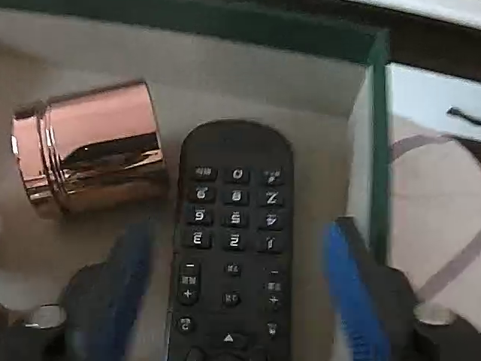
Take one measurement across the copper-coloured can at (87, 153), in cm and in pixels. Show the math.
Real size ≈ 4.1 cm
Edges: (76, 94), (99, 208)
Size in pixels = √((99 - 76)² + (208 - 94)²) = 116 px
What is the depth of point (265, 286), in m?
0.15
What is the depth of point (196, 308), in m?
0.14
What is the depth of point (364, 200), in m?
0.14
